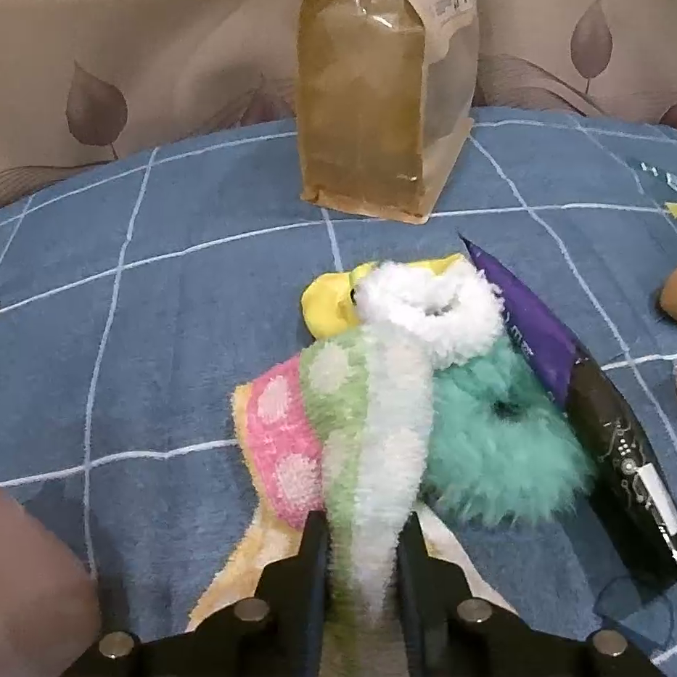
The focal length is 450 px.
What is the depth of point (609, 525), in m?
0.145
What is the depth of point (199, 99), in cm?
28.0
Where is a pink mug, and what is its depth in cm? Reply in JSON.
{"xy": [27, 619], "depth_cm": 8.5}
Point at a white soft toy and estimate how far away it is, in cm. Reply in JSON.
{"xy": [450, 310], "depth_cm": 15.1}
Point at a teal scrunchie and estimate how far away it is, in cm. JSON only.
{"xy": [507, 455], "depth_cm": 13.8}
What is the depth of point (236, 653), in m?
0.068
